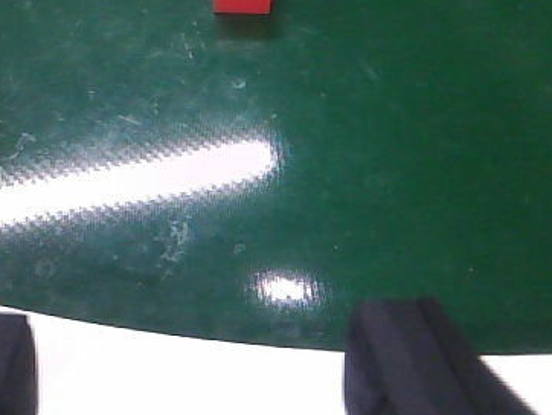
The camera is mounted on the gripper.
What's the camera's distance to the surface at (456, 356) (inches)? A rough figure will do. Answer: 4 inches
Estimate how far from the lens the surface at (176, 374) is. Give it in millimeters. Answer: 290 millimeters
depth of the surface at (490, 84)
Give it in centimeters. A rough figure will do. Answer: 44 centimeters
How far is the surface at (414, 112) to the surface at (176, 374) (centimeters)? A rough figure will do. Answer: 21 centimeters
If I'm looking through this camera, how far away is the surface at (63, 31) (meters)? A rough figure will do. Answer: 0.45 meters
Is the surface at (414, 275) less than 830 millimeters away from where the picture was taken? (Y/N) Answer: Y
